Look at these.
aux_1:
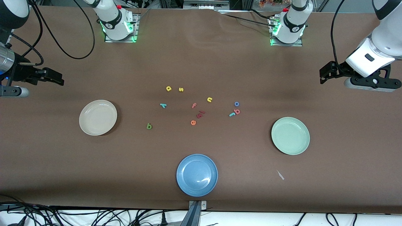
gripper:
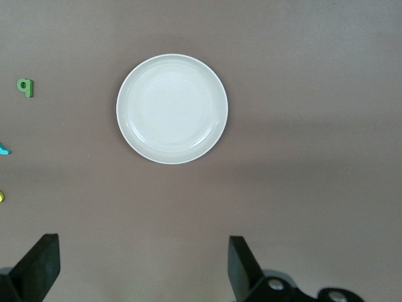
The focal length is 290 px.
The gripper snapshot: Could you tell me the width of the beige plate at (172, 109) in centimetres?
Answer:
about 20.0 centimetres
